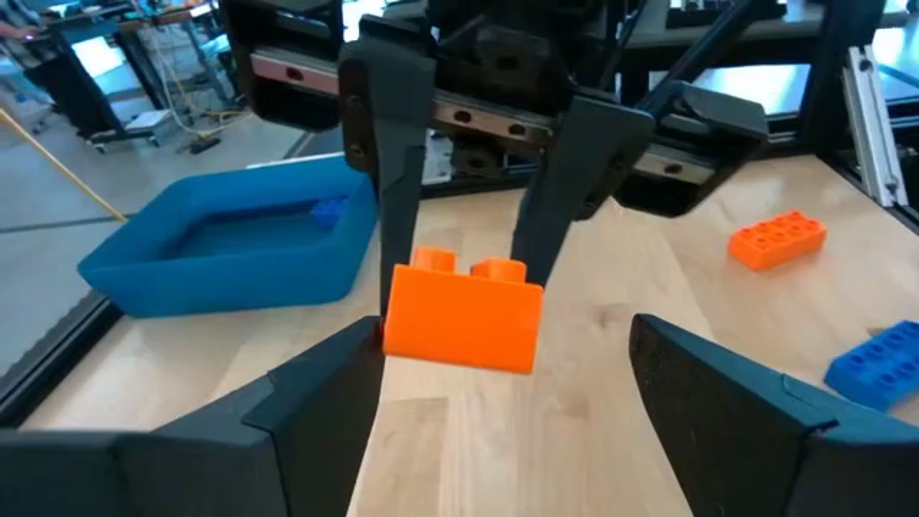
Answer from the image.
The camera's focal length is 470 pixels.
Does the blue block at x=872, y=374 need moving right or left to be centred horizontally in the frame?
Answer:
left
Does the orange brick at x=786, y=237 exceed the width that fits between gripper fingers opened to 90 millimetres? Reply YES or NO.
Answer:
NO
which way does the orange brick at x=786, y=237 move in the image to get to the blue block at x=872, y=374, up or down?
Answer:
down
